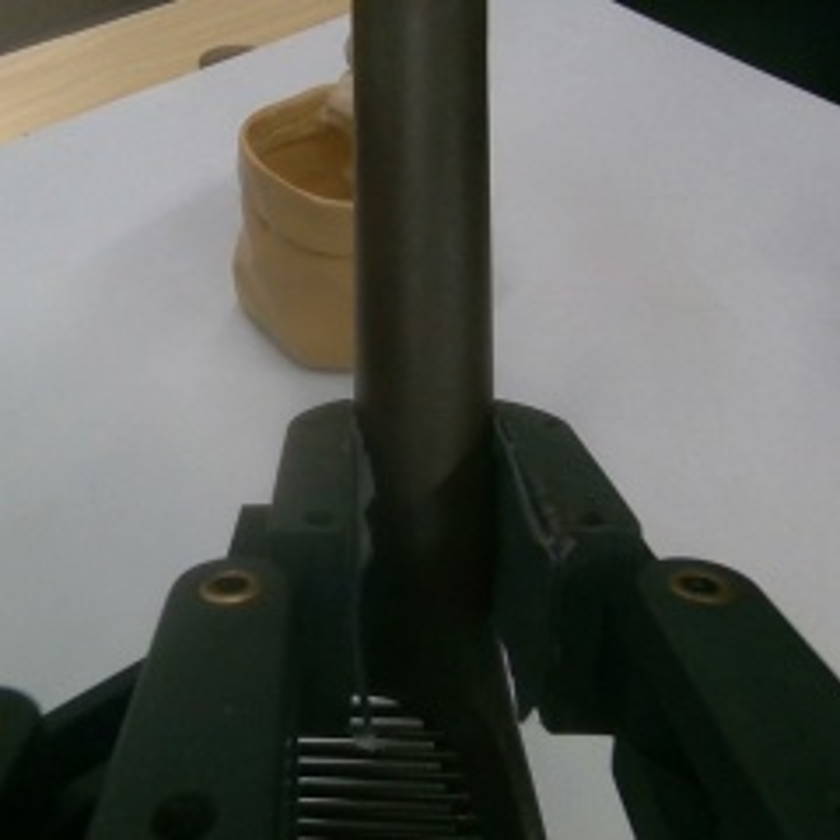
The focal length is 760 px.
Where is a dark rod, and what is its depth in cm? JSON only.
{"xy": [425, 369], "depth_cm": 8.2}
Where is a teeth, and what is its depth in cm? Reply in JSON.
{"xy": [383, 792], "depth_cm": 8.1}
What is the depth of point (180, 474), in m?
0.249
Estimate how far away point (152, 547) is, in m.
0.232
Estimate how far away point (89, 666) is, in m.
0.208
